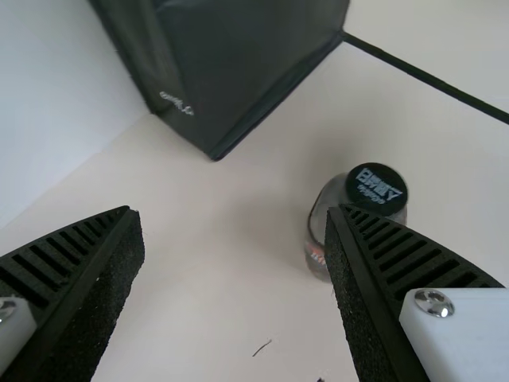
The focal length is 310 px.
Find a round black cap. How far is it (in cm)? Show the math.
Location: (377, 189)
Edges: (346, 178), (407, 198)
Size in the image = sqrt((407 - 346)^2 + (198 - 178)^2) = 64 px
Real size ≈ 3.7 cm
Depth = focal length * real size / size in the image = 310 * 3.7 / 64 = 17.9 cm
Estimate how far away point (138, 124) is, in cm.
42.2
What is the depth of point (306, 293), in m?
0.319
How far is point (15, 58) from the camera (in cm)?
27.7
